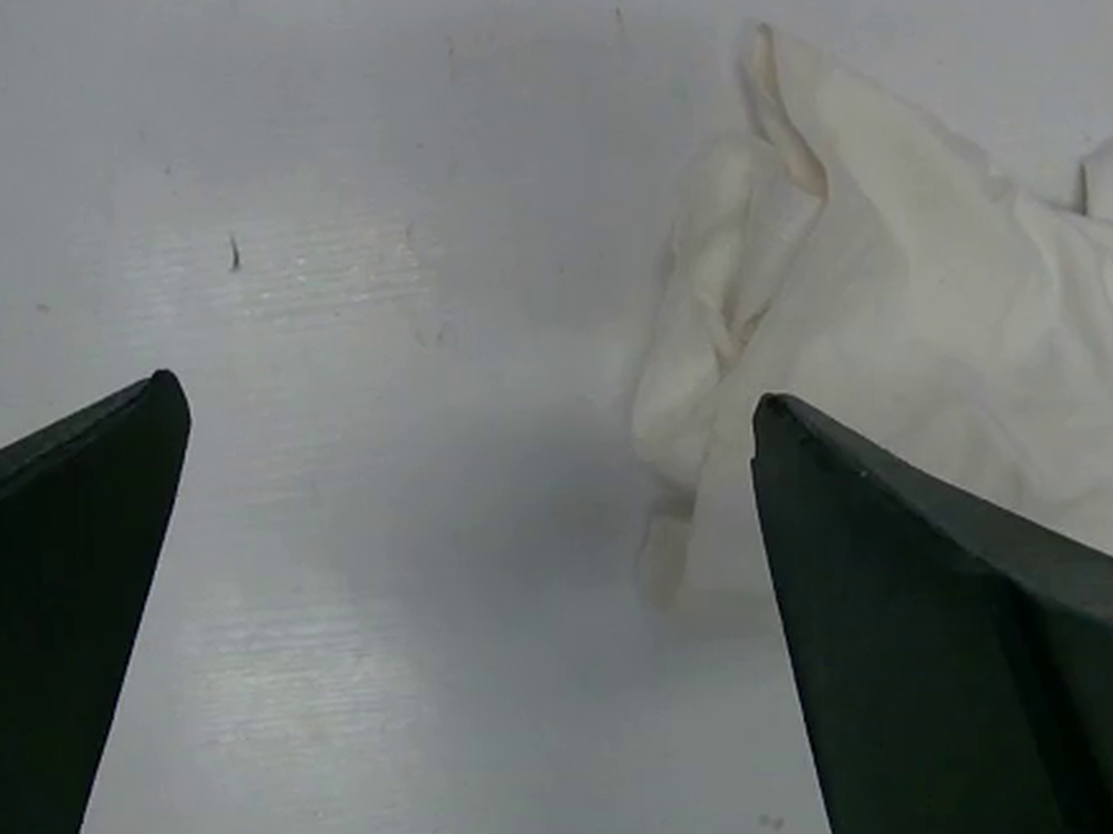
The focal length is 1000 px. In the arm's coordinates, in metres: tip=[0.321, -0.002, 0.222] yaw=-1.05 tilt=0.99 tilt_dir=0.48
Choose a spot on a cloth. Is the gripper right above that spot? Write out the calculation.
Cloth: at (1104, 368)
Going straight down, the gripper lands at: (451, 402)
Offset right in the image ≈ 0.212 m
Offset up in the image ≈ 0.013 m
Image right, in the arm's axes = (cos(yaw), sin(yaw)) = (cos(-1.05), sin(-1.05)) = (0.498, -0.867)
Image up, in the arm's axes = (-sin(yaw), cos(yaw)) = (0.867, 0.498)
Move = offset right * image right + offset up * image up = 0.212 * (0.498, -0.867) + 0.013 * (0.867, 0.498) = (0.117, -0.177) m
Goal = tip + move = (0.321, -0.002) + (0.117, -0.177) = (0.438, -0.179) m
Distance to move = sqrt(0.117^2 + (-0.177)^2) = 0.212 m
Lined up (within 0.02 m)? 0.212 >= 0.02, so no
